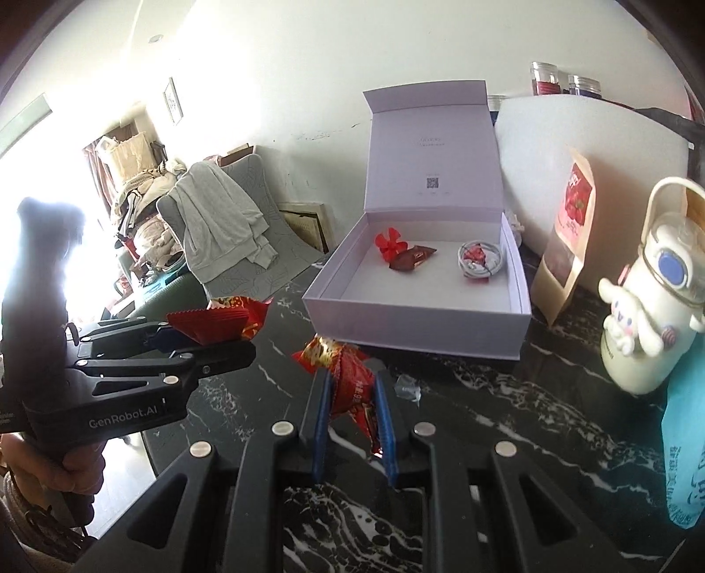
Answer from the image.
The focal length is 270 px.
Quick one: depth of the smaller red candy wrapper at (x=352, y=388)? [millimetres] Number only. 111
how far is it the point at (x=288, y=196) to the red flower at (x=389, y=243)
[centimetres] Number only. 86.7
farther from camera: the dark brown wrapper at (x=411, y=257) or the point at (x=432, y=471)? dark brown wrapper at (x=411, y=257)
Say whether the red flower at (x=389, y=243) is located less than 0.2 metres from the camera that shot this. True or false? False
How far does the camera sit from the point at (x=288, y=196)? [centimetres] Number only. 109.2
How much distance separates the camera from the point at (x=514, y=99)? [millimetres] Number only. 277
